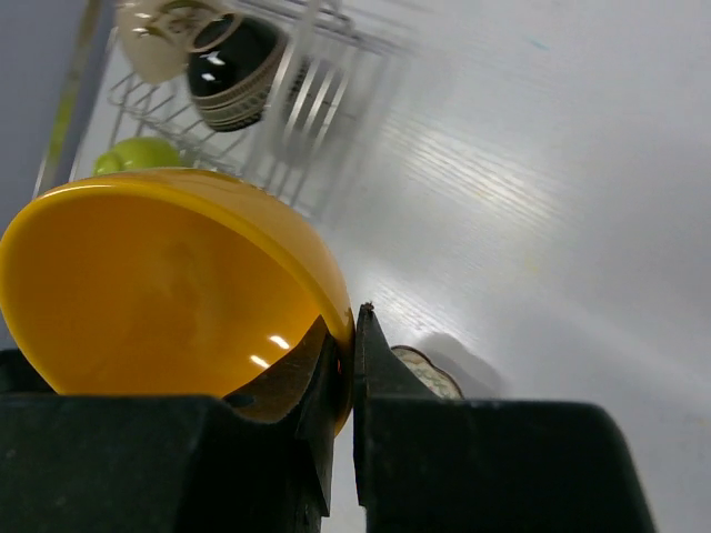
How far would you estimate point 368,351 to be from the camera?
0.102 m

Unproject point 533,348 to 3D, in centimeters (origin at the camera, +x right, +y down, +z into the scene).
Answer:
(12.9, 6.3, 33.0)

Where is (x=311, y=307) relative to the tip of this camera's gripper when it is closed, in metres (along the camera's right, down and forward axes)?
(-0.015, -0.002, 0.018)

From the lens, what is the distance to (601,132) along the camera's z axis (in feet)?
1.011

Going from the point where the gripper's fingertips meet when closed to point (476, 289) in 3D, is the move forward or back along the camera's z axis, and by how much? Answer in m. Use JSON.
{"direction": "forward", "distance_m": 0.204}

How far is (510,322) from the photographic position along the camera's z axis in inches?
13.36

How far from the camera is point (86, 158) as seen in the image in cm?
66.2

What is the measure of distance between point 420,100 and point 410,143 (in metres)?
0.038

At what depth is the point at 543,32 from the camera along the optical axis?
32.9 centimetres

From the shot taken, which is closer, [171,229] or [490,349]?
[171,229]

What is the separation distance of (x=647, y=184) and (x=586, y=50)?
0.354 ft

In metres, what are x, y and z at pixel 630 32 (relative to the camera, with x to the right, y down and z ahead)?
(0.185, -0.161, 0.300)

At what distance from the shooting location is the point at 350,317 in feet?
0.415

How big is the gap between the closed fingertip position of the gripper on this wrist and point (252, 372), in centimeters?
5.5

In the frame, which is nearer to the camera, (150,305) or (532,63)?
(150,305)

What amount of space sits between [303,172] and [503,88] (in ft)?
0.671

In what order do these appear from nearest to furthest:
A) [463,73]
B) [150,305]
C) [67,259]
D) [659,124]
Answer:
1. [67,259]
2. [150,305]
3. [659,124]
4. [463,73]

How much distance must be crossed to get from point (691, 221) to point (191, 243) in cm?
30.2

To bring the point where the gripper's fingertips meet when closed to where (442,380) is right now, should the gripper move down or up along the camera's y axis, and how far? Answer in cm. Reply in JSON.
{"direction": "down", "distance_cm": 6.9}

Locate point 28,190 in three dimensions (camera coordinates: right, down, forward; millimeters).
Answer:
(-535, -118, 688)

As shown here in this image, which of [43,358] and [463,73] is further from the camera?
[463,73]

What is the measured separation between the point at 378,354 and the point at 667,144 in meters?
0.292

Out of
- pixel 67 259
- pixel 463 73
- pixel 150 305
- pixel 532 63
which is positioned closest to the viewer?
pixel 67 259

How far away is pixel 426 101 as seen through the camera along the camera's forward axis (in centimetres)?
37.7

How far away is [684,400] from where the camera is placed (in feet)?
0.925

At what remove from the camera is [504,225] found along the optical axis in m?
0.342

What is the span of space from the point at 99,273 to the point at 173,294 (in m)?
0.028
